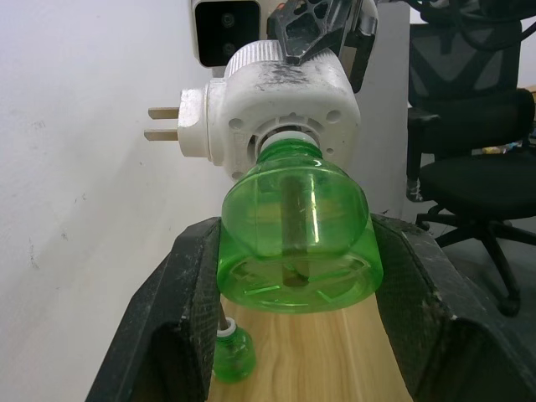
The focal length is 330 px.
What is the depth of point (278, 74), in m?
0.10
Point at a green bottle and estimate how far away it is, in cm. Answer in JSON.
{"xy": [298, 247], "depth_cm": 7.4}
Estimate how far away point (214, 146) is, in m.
0.12
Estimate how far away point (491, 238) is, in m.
1.10
